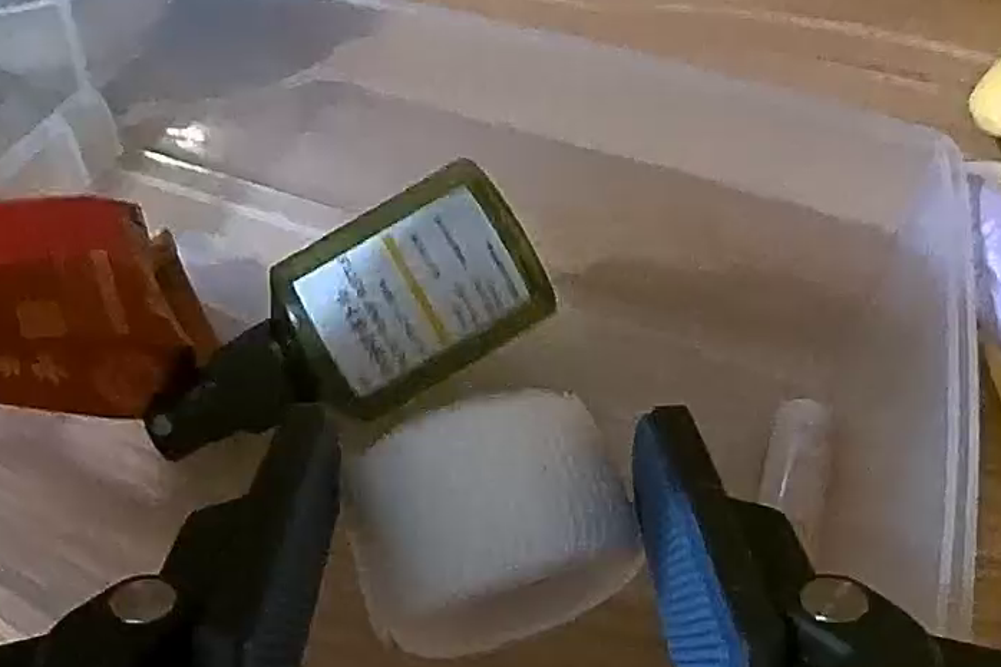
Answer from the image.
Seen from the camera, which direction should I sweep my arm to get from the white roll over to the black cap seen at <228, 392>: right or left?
left

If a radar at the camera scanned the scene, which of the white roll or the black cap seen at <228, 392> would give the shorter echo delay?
the white roll

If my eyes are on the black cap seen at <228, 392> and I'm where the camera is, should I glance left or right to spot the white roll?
right

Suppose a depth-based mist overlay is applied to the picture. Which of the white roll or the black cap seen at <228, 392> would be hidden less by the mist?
the white roll

